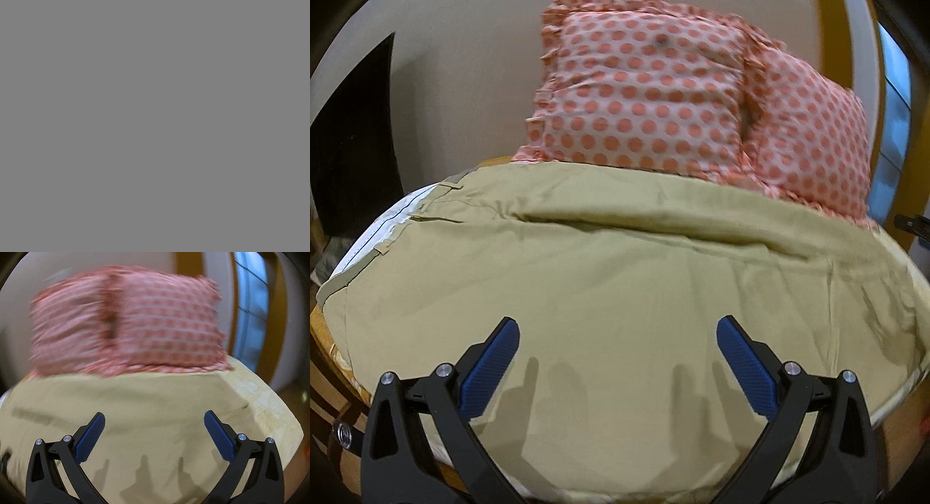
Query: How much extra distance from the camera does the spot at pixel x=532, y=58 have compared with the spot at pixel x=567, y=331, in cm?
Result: 27.0 centimetres
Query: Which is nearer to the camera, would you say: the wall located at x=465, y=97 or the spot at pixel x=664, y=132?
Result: the spot at pixel x=664, y=132
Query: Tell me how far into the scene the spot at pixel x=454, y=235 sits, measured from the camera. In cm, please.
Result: 21.0 centimetres
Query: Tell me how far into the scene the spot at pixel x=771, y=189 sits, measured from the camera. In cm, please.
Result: 40.1 centimetres
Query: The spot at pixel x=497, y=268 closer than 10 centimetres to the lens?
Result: nope
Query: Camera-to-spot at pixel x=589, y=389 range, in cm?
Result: 11.3 centimetres
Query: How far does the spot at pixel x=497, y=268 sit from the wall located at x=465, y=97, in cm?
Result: 62.4 centimetres
